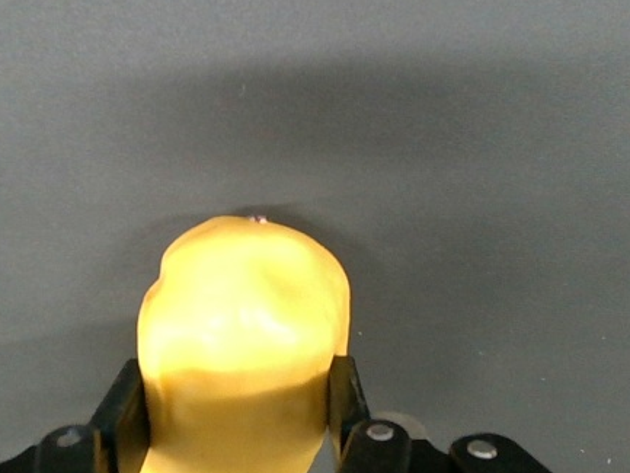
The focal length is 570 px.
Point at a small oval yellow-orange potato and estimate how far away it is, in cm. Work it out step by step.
Position in the image: (245, 315)
Edges: (143, 376), (326, 376)
Size in pixels = 326 - 143 = 183 px
Physical size ≈ 4.5 cm
Depth = focal length * physical size / size in pixels = 570 * 4.5 / 183 = 14.0 cm
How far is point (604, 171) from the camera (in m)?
0.179
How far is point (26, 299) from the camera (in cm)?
18.0
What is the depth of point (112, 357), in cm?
19.0
